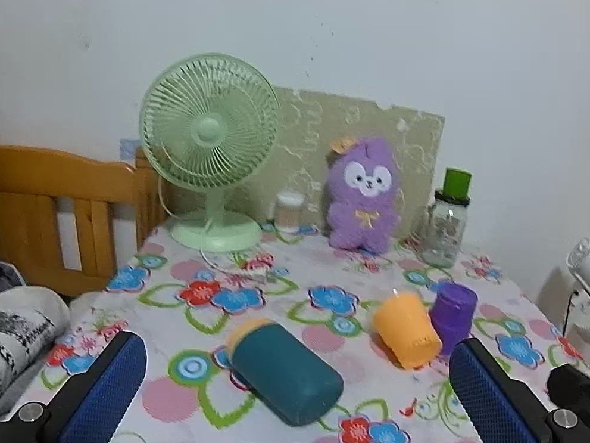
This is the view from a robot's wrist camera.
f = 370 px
1. Which is less likely to get stuck when fed through a small hole, the purple cup @ <452, 312> or the toy @ <362, 177>?
The purple cup
2. Tallying items from right to left across the image, does the toy @ <362, 177> get tallied before the purple cup @ <452, 312>?
No
3. Were this image turned on its side counterclockwise, would the purple cup @ <452, 312> be shown above or below the toy @ <362, 177>?
Above
4. Measuring distance in pixels from the image's bottom edge, which of the purple cup @ <452, 312> or the toy @ <362, 177> is closer?
The purple cup
5. Which would be more likely to stick out past the edges of a small coaster if placed on it, the purple cup @ <452, 312> or the toy @ <362, 177>?
The toy
6. In pixel coordinates where y counts downward from the top row, which of the toy @ <362, 177> or the purple cup @ <452, 312> has the smaller y value?
The toy
